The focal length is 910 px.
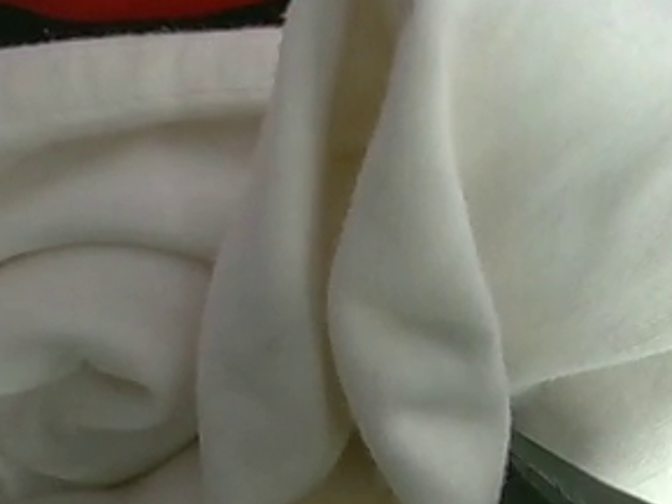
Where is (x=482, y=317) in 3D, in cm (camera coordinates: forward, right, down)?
(10.4, 1.6, 0.7)

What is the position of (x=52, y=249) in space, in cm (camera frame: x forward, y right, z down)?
(11.7, -3.7, 0.0)

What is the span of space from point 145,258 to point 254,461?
0.030 metres

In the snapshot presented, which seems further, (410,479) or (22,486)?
(22,486)

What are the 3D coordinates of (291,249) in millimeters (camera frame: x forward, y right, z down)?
(106, -5, 0)

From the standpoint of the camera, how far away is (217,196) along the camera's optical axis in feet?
0.385

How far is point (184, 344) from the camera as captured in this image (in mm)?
114

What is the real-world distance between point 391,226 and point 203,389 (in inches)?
1.21

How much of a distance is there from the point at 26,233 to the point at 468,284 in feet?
0.185

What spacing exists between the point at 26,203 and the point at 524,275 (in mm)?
64

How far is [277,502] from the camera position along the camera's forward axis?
0.114m

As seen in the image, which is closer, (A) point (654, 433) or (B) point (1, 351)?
(B) point (1, 351)

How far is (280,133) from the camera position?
0.105 m

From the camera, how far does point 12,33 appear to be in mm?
133

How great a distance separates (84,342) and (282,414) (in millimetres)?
27

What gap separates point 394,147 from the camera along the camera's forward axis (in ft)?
0.329

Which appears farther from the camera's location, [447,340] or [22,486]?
[22,486]

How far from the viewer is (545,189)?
4.43 inches

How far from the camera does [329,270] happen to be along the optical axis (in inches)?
4.25

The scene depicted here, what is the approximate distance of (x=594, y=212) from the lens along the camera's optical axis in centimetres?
11.4
